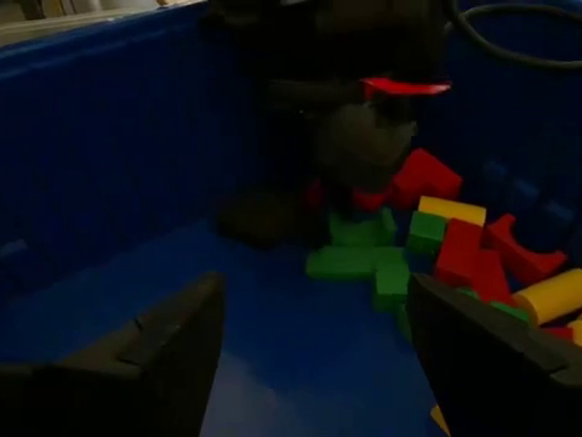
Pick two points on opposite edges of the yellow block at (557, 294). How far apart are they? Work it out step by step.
Physical span: about 2.8 cm
Edge pixels: (551, 278), (565, 313)
Span in pixels = sqrt((565 - 551)^2 + (313 - 278)^2) = 38 px
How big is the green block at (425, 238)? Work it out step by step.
Physical span: about 3.7 cm
Edge pixels: (422, 254), (430, 215)
Span in pixels = sqrt((430 - 422)^2 + (254 - 215)^2) = 40 px
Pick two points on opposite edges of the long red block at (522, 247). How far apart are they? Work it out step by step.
Physical span: about 6.1 cm
Edge pixels: (496, 221), (549, 274)
Span in pixels = sqrt((549 - 496)^2 + (274 - 221)^2) = 75 px
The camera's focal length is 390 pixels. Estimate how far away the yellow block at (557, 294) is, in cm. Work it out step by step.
Distance = focal length * physical span / span in pixels = 390 * 2.8 / 38 = 28.7 cm
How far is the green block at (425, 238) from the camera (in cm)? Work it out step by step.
Distance = focal length * physical span / span in pixels = 390 * 3.7 / 40 = 36.1 cm
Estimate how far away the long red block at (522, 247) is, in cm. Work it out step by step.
Distance = focal length * physical span / span in pixels = 390 * 6.1 / 75 = 31.7 cm
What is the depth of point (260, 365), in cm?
31.2
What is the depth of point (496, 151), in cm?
35.5
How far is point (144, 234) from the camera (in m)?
0.383
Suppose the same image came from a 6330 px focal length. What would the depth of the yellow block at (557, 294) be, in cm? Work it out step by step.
Distance = focal length * physical span / span in pixels = 6330 * 2.8 / 38 = 466.4 cm
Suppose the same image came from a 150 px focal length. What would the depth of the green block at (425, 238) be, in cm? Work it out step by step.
Distance = focal length * physical span / span in pixels = 150 * 3.7 / 40 = 13.9 cm
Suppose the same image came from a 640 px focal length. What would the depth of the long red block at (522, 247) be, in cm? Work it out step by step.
Distance = focal length * physical span / span in pixels = 640 * 6.1 / 75 = 52.1 cm
